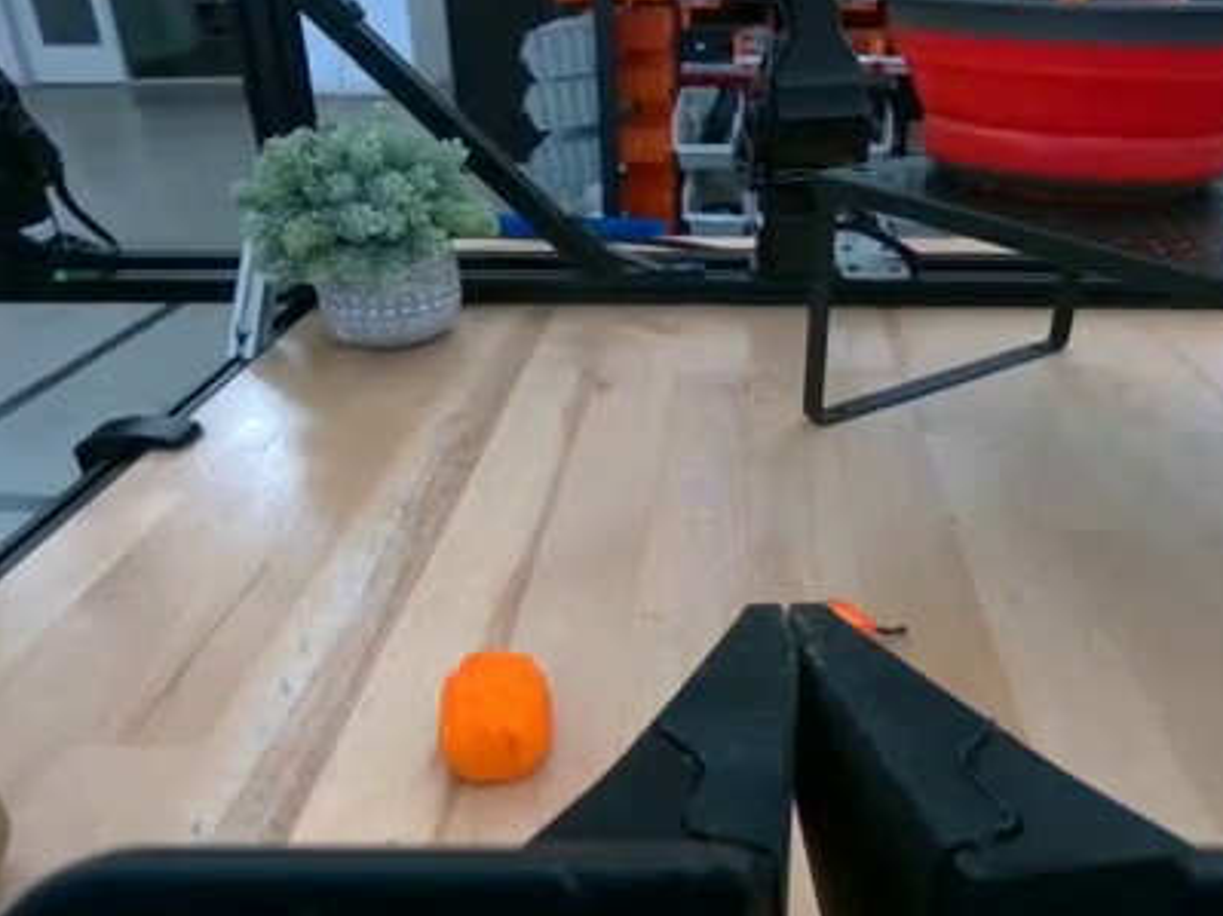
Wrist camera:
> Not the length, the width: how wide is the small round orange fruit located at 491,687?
Approx. 3 cm.
